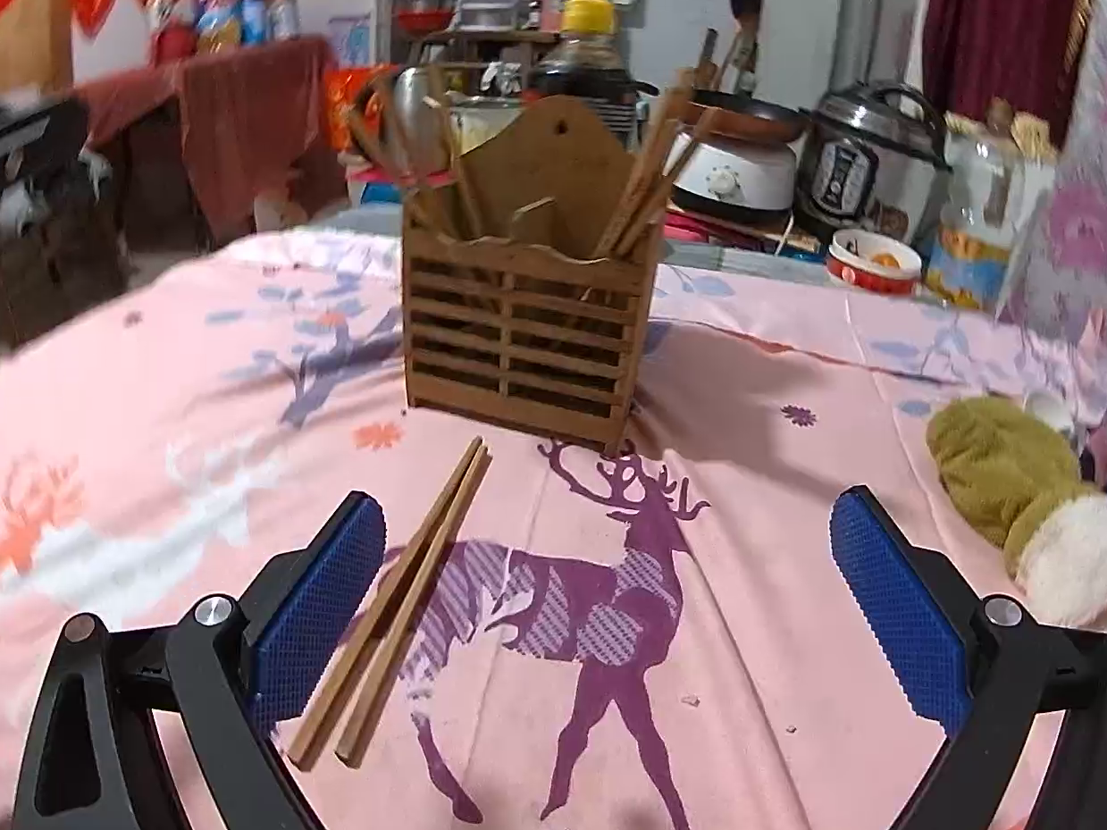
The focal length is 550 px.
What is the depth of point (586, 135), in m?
0.317
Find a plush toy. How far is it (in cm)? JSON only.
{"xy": [1036, 483], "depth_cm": 23.6}
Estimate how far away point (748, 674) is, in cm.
19.0
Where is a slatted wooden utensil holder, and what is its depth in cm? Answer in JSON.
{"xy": [525, 330], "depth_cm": 30.6}
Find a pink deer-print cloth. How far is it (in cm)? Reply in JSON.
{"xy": [649, 713], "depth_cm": 17.3}
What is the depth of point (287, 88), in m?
1.601
